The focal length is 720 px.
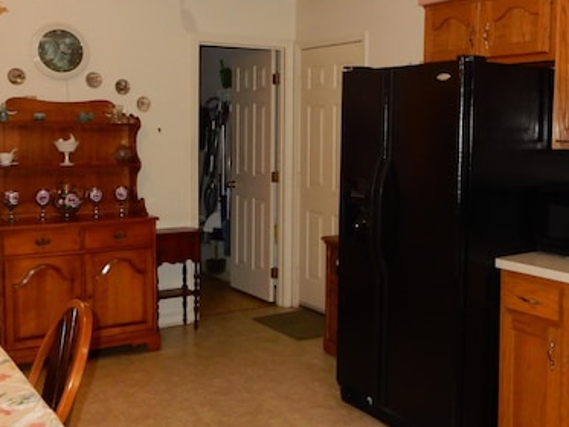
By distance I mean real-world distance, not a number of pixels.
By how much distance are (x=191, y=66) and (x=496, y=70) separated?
274cm

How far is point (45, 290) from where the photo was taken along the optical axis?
170 inches

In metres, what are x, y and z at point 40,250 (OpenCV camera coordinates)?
(-1.38, 0.21, 4.31)

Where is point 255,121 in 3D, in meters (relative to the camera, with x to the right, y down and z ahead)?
(-0.23, -0.75, 5.84)

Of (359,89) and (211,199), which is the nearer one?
(359,89)

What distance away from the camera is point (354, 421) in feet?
11.6

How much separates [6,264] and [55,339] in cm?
221

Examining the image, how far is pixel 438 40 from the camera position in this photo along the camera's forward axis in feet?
12.1

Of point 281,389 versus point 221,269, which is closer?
point 281,389

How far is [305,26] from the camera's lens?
5.35 metres

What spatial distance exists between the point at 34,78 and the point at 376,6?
2.20 m

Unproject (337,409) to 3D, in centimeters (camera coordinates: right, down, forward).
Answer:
(27, 99, 369)

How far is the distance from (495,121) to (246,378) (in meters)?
2.12

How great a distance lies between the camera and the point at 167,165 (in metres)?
5.14

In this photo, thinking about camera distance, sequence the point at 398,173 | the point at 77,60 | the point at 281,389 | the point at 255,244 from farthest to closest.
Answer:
the point at 255,244
the point at 77,60
the point at 281,389
the point at 398,173

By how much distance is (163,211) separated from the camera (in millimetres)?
5172

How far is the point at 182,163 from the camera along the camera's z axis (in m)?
5.18

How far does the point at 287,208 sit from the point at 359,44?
1455 millimetres

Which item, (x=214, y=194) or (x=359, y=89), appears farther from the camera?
(x=214, y=194)

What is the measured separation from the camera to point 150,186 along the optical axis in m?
5.09

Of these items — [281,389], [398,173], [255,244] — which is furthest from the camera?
[255,244]

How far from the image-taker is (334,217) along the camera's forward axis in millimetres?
5149

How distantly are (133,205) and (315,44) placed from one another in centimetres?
173
